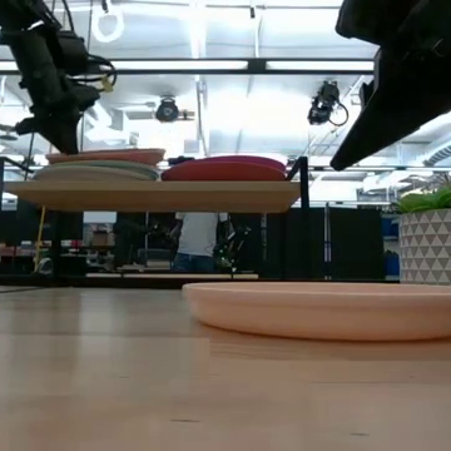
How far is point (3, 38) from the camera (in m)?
0.624
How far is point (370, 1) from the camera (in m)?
0.291
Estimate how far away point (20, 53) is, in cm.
64.2
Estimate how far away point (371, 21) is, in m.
0.304
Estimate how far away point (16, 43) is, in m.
0.639
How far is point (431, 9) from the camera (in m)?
0.220
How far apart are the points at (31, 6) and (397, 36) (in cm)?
55.9
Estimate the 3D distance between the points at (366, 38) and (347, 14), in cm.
3.6
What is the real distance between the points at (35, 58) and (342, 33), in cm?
50.3
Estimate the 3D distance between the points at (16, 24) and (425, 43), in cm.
61.0
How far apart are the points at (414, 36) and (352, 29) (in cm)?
5.8
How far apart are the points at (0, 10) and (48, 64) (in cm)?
9.5
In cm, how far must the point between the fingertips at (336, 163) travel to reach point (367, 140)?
3.8
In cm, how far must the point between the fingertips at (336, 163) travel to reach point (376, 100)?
5.8
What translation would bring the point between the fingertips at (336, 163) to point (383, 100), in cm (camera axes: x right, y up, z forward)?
2.0, 3.7, -4.1
